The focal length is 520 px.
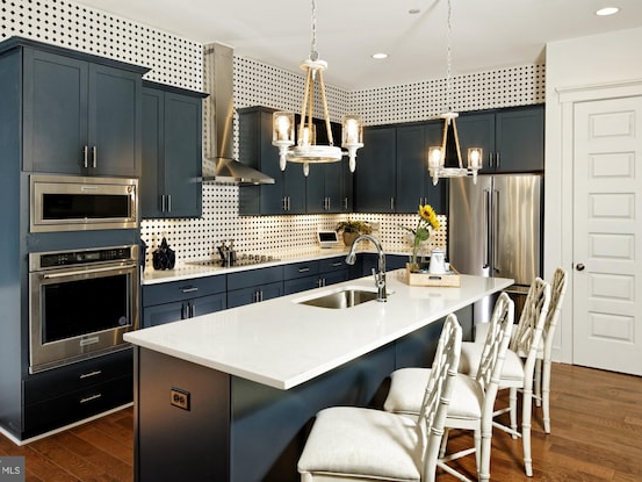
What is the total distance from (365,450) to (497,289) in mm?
2065

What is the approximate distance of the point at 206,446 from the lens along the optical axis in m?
2.00

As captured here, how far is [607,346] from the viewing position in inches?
187

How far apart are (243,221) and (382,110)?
249cm

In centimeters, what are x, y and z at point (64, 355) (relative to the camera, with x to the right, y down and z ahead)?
(-166, 74, 337)

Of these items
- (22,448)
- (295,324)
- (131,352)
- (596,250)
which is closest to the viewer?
(295,324)

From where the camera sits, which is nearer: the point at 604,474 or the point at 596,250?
the point at 604,474

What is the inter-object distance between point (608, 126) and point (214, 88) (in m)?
3.60

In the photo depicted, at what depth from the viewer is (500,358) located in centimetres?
240

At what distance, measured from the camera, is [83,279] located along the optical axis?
3425mm

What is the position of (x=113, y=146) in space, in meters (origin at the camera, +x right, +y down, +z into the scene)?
(-1.44, -0.65, 3.61)

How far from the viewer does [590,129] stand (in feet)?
15.5

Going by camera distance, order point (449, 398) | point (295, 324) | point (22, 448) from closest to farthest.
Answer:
point (449, 398), point (295, 324), point (22, 448)

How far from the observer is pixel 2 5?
11.5 ft

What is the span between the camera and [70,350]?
134 inches

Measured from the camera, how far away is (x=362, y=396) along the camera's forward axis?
2.67 m

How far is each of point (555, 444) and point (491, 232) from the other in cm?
246

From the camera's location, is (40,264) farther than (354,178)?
No

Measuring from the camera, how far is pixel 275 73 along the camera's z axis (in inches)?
227

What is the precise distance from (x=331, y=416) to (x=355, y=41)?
12.4 feet

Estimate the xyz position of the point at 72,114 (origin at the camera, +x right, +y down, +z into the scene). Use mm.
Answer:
(-1604, -817, 3362)

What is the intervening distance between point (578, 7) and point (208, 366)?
12.8 ft

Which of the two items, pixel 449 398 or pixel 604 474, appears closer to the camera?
pixel 449 398
